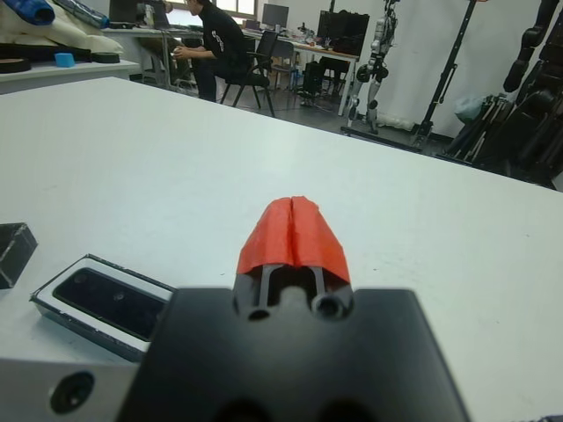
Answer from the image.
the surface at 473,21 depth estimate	251.8cm
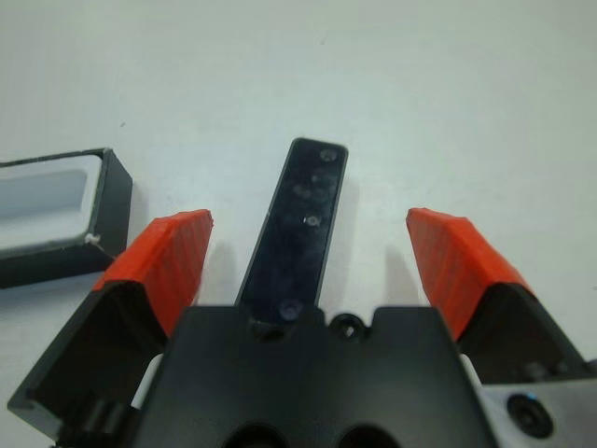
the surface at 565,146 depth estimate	16.7cm
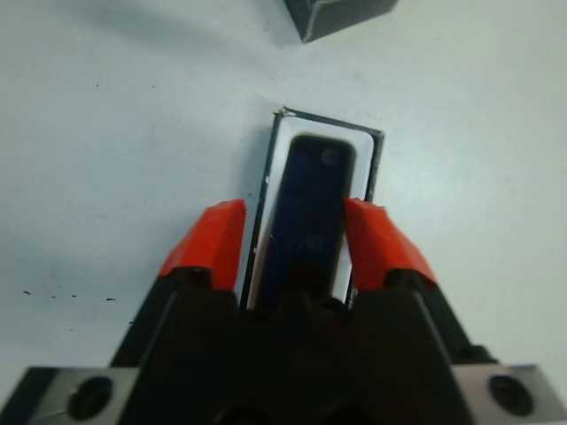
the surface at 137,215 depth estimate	12.5cm
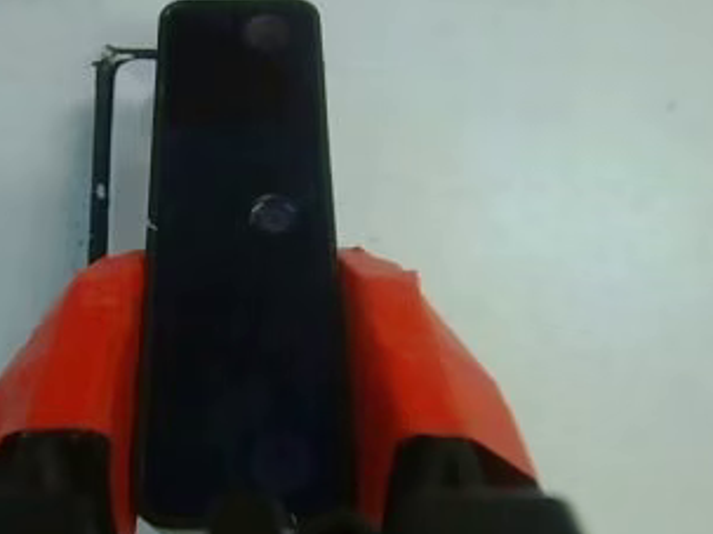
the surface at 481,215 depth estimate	18.0cm
